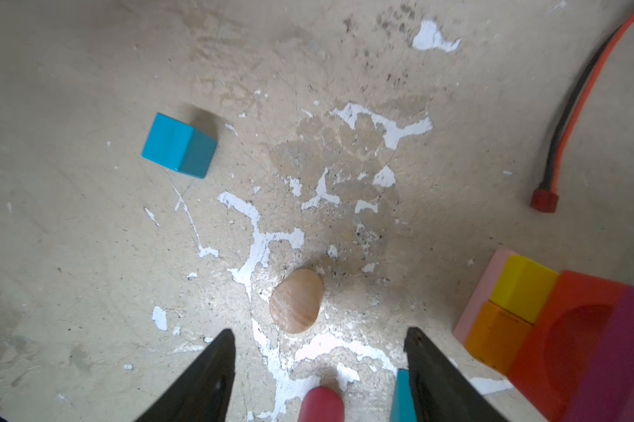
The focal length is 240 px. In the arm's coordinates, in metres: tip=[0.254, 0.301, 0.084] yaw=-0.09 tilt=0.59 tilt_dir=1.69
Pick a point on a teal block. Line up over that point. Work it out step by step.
Teal block: pixel (399, 396)
Going straight down, the gripper lands at: (331, 296)
Error right in the picture ≈ 0.042 m
Error up in the picture ≈ -0.053 m
Picture right, in the arm's axes = (cos(yaw), sin(yaw)) = (cos(-0.09), sin(-0.09)) = (0.996, -0.090)
Picture up, in the arm's axes = (-sin(yaw), cos(yaw)) = (0.090, 0.996)
Move = error right × picture right + error up × picture up = 0.042 × (0.996, -0.090) + (-0.053) × (0.090, 0.996) = (0.037, -0.057) m
New position = tip + move = (0.254, 0.301) + (0.037, -0.057) = (0.291, 0.244) m
Length of the move = √(0.037² + (-0.057)²) = 0.068 m
Already lined up (within 0.02 m)? 0.068 ≥ 0.02, so no
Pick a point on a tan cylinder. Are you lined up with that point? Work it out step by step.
Tan cylinder: pixel (296, 300)
Going straight down, the gripper lands at: (331, 296)
Error right in the picture ≈ -0.017 m
Error up in the picture ≈ 0.003 m
Picture right, in the arm's axes = (cos(yaw), sin(yaw)) = (cos(-0.09), sin(-0.09)) = (0.996, -0.090)
Picture up, in the arm's axes = (-sin(yaw), cos(yaw)) = (0.090, 0.996)
Move = error right × picture right + error up × picture up = -0.017 × (0.996, -0.090) + 0.003 × (0.090, 0.996) = (-0.017, 0.005) m
New position = tip + move = (0.254, 0.301) + (-0.017, 0.005) = (0.237, 0.306) m
Length of the move = √((-0.017)² + 0.005²) = 0.018 m
Lined up (within 0.02 m)? 0.018 < 0.02, so yes
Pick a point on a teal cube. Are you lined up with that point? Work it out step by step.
Teal cube: pixel (178, 145)
Going straight down, the gripper lands at: (331, 296)
Error right in the picture ≈ -0.095 m
Error up in the picture ≈ 0.093 m
Picture right, in the arm's axes = (cos(yaw), sin(yaw)) = (cos(-0.09), sin(-0.09)) = (0.996, -0.090)
Picture up, in the arm's axes = (-sin(yaw), cos(yaw)) = (0.090, 0.996)
Move = error right × picture right + error up × picture up = -0.095 × (0.996, -0.090) + 0.093 × (0.090, 0.996) = (-0.086, 0.101) m
New position = tip + move = (0.254, 0.301) + (-0.086, 0.101) = (0.168, 0.402) m
Length of the move = √((-0.086)² + 0.101²) = 0.133 m
Lined up (within 0.02 m)? 0.133 ≥ 0.02, so no
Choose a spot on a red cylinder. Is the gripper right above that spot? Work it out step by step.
Red cylinder: pixel (320, 404)
Going straight down, the gripper lands at: (331, 296)
Error right in the picture ≈ -0.006 m
Error up in the picture ≈ -0.060 m
Picture right, in the arm's axes = (cos(yaw), sin(yaw)) = (cos(-0.09), sin(-0.09)) = (0.996, -0.090)
Picture up, in the arm's axes = (-sin(yaw), cos(yaw)) = (0.090, 0.996)
Move = error right × picture right + error up × picture up = -0.006 × (0.996, -0.090) + (-0.060) × (0.090, 0.996) = (-0.011, -0.059) m
New position = tip + move = (0.254, 0.301) + (-0.011, -0.059) = (0.243, 0.242) m
Length of the move = √((-0.011)² + (-0.059)²) = 0.060 m
Lined up (within 0.02 m)? 0.060 ≥ 0.02, so no
